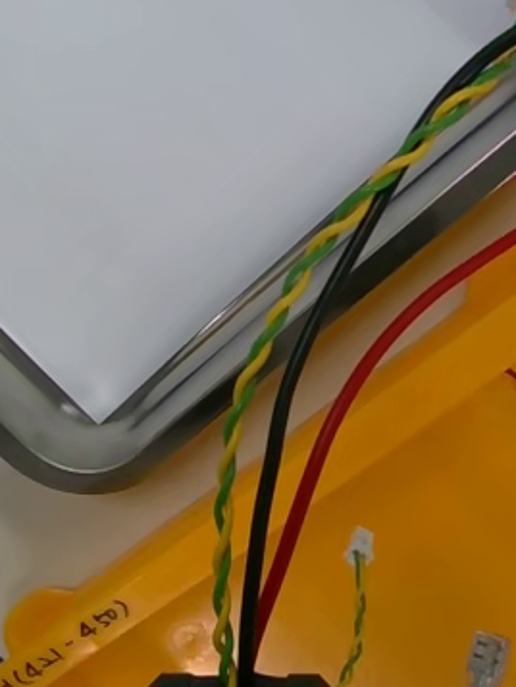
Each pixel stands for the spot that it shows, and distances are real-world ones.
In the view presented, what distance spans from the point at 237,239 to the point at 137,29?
0.255ft

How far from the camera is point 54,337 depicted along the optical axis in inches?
11.32

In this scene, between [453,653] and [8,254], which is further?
[453,653]

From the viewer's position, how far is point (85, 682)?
339 mm

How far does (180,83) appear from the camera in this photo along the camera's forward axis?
25.4 centimetres

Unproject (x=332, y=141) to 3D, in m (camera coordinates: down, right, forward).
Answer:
(-0.069, 0.025, 0.258)

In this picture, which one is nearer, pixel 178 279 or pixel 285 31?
pixel 285 31

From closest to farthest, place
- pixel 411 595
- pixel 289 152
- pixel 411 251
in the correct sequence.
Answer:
pixel 411 251 → pixel 289 152 → pixel 411 595

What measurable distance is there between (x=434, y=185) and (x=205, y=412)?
0.11 meters

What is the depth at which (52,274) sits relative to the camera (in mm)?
279

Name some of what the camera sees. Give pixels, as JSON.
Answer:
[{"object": "red cable", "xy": [430, 301]}, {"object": "black cable", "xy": [291, 370]}]

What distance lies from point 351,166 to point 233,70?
51mm

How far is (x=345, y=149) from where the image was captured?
0.847 ft

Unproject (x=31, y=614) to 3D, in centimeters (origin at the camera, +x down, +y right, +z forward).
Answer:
(11.7, -9.7, 32.6)

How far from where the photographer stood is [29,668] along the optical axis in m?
0.26

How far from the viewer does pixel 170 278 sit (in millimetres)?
277

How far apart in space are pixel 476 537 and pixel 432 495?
2.6cm

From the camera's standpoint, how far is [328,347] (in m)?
0.29
